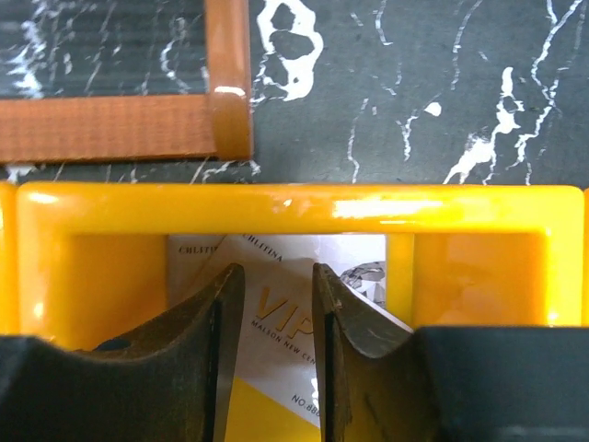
Query: Give the depth of the surface at (453,173) relative to the camera. Report lengths in centimetres.
Result: It's about 16.3 cm away.
Query: Depth estimate for the surface at (395,57), please. Report lengths in centimetres.
Result: Maybe 15.9 cm.
Query: closer to camera: the surface at (236,76) or the surface at (240,226)?
Result: It looks like the surface at (240,226) is nearer.
Query: If I'm looking through this camera, how far away is the surface at (90,152), in centimetres?
Result: It's 13.0 cm away.
Query: Say the depth of the surface at (125,340). Report lengths in centimetres.
Result: About 7.6 cm.
